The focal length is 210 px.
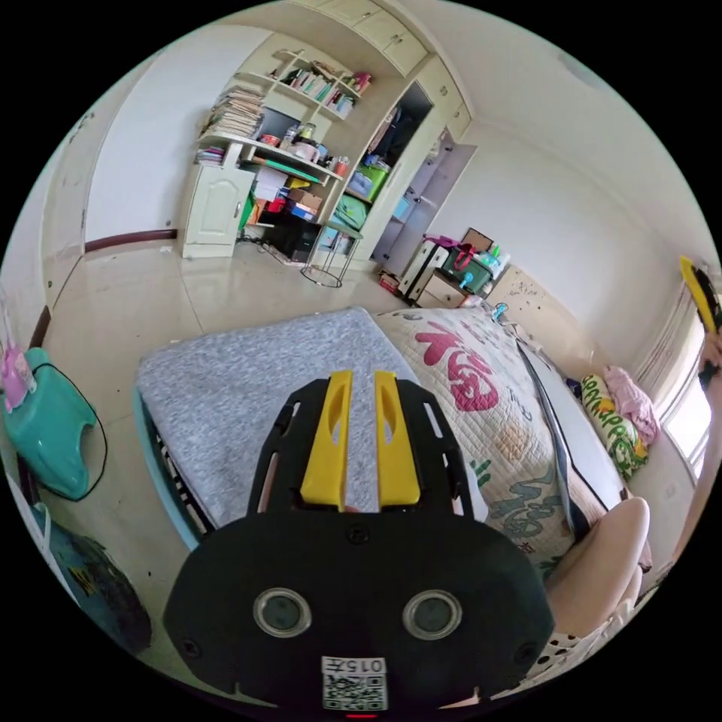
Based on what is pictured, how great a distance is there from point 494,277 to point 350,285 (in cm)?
199.3

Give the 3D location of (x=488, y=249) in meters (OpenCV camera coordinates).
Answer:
(1.815, -1.739, 2.470)

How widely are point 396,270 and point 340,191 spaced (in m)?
1.714

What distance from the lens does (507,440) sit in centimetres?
36.2

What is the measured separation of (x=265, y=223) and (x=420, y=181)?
2461 mm

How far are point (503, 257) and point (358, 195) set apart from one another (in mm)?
2114

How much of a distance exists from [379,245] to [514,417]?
3.691 meters

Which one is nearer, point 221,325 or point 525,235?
point 221,325

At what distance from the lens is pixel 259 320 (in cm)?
124.3

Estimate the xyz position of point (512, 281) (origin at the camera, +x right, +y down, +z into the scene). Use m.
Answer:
(2.100, -1.231, 2.399)

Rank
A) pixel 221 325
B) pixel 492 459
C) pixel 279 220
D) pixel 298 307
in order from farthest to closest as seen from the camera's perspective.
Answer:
pixel 279 220 → pixel 298 307 → pixel 221 325 → pixel 492 459

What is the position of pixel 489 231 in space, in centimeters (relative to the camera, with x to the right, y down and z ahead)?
(183.6, -201.2, 237.8)

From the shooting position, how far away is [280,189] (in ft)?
5.737

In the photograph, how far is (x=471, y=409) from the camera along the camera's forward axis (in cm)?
38.8

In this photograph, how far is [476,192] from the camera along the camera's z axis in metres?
2.243

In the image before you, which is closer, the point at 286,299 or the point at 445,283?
the point at 286,299

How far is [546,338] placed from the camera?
231.5cm

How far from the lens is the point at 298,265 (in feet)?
7.248

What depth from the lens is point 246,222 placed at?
165.0cm

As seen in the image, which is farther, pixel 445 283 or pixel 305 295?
pixel 445 283

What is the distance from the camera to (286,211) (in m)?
1.977

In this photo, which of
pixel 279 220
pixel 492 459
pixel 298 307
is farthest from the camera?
pixel 279 220

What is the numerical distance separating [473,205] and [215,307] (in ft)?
11.585
